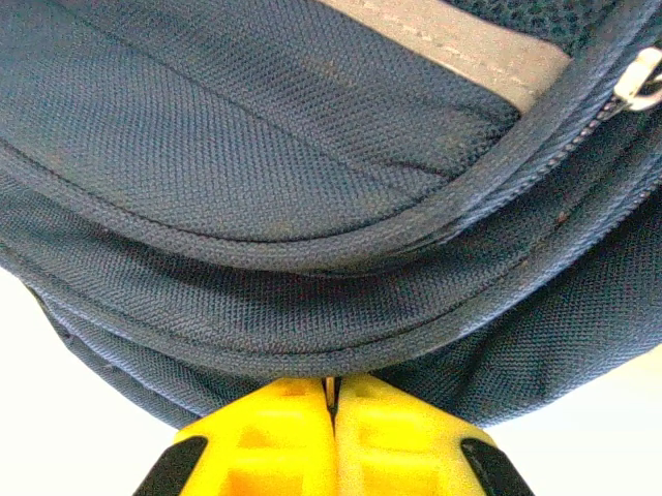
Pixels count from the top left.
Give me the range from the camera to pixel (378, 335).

9.5cm

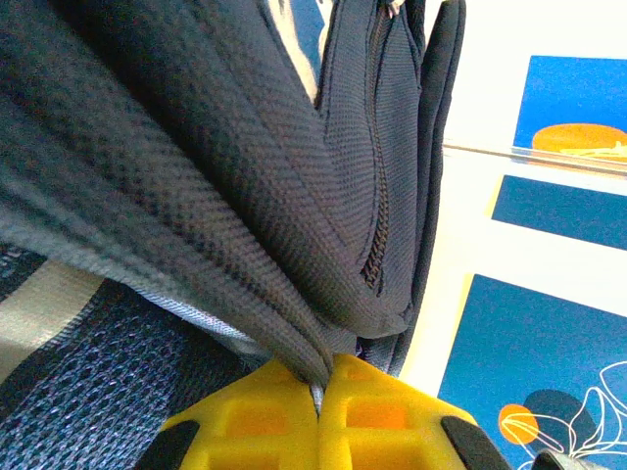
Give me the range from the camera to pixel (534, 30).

46.8cm

